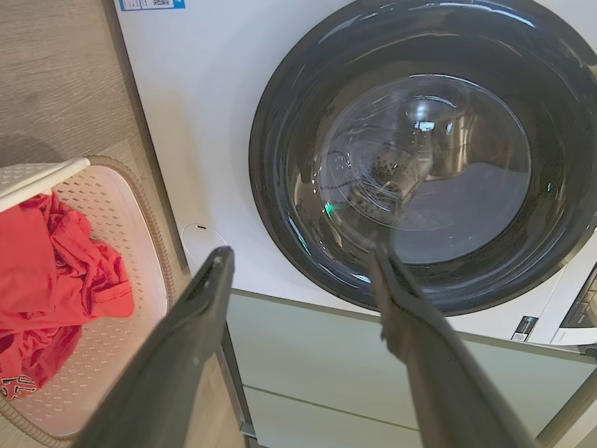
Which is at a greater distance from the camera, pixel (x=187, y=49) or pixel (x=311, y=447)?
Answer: I think pixel (x=311, y=447).
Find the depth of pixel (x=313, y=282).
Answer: It's 67.2cm away.
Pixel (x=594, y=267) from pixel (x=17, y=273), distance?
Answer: Somewhere around 74.8cm.
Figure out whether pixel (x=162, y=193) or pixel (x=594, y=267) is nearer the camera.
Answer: Going with pixel (x=594, y=267).
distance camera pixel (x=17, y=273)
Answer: Roughly 37.7cm from the viewpoint.
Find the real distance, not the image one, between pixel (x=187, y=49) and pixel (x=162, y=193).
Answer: approx 30.5cm
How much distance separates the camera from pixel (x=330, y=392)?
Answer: 92.9cm or so.
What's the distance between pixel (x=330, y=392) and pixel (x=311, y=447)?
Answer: It comes to 41.3cm.
